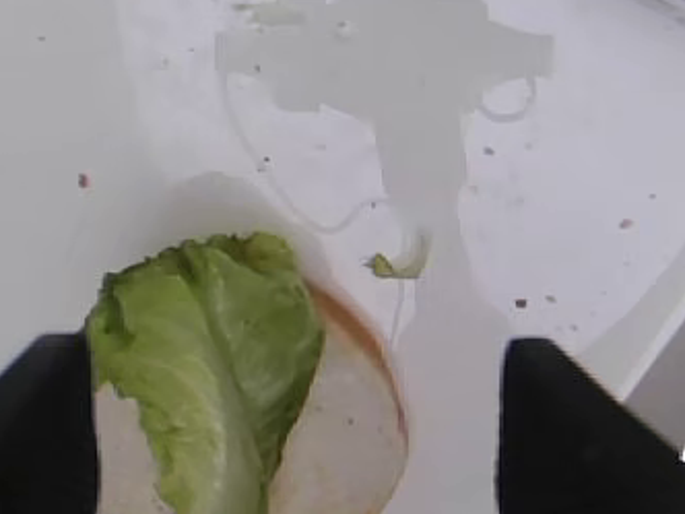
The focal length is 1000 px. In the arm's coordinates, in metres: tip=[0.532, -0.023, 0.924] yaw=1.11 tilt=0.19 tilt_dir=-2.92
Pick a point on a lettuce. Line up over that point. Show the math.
Lettuce: pixel (207, 333)
Where the gripper would land: (362, 136)
Error right in the image ≈ -0.034 m
Error up in the image ≈ -0.041 m
Image right, in the arm's axes = (cos(yaw), sin(yaw)) = (cos(1.11), sin(1.11)) = (0.445, 0.896)
Image up, in the arm's axes = (-sin(yaw), cos(yaw)) = (-0.896, 0.445)
Move = error right × image right + error up × image up = -0.034 × (0.445, 0.896) + (-0.041) × (-0.896, 0.445) = (0.022, -0.049) m
Target = tip + move = (0.532, -0.023) + (0.022, -0.049) = (0.554, -0.072) m
Distance to move = √(0.022² + (-0.049)²) = 0.054 m
Lined up before moving (within 0.02 m)? 0.054 ≥ 0.02, so no
